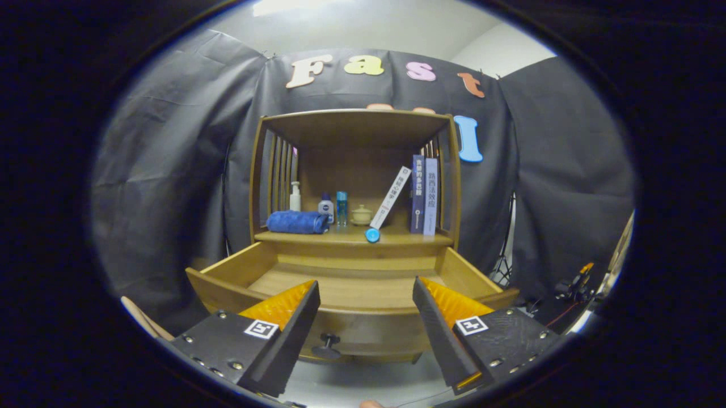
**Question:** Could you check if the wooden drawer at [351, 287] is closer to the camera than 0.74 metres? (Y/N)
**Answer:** Y

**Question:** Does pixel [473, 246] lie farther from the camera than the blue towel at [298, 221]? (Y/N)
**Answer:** Y

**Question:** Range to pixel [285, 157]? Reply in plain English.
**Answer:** Around 0.62 metres.

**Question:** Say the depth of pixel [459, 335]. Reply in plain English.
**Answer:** Looks like 0.06 metres.

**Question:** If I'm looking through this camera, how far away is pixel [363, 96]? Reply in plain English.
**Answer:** The camera is 0.79 metres from pixel [363, 96].

